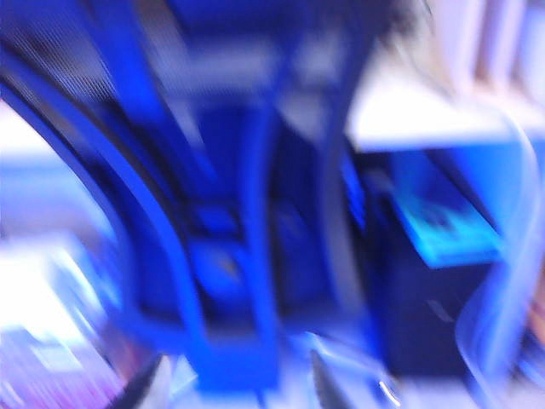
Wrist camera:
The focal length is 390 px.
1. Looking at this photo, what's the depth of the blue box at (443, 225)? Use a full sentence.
Seen from the camera, the blue box at (443, 225) lies at a depth of 840mm.
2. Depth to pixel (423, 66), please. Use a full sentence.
From where the picture was taken, pixel (423, 66) is about 894mm away.
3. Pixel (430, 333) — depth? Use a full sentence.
Pixel (430, 333) is at a depth of 937mm.
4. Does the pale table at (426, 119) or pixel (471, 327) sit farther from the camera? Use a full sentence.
Of the pale table at (426, 119) and pixel (471, 327), the camera is farther from pixel (471, 327).
